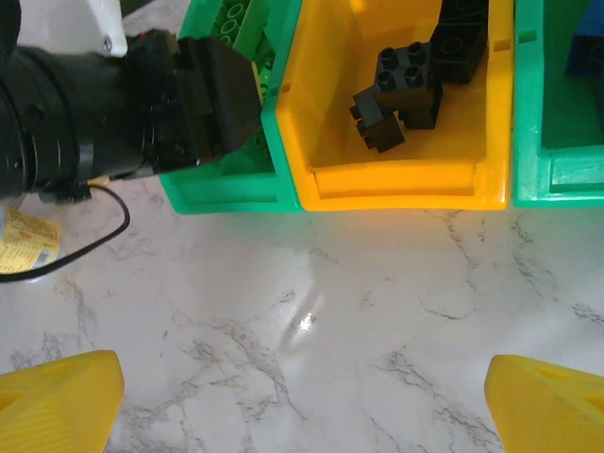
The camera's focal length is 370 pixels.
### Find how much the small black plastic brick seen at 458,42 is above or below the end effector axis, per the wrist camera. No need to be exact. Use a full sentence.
Viewed through the wrist-mounted camera, the small black plastic brick seen at 458,42 is displaced vertically from the gripper's boresight by 8 cm up.

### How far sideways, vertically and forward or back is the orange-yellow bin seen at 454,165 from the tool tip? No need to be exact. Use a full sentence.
In gripper coordinates, the offset from the fingertips to the orange-yellow bin is 8 cm right, 2 cm up and 12 cm forward.

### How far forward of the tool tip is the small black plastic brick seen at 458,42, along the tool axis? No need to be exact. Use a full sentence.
Ignoring sideways offset, the small black plastic brick seen at 458,42 is ahead of the fingertips along the gripper's axis by 20 cm.

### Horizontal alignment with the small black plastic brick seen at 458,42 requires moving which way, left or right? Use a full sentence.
Relative to my fingers, the small black plastic brick seen at 458,42 is on my right.

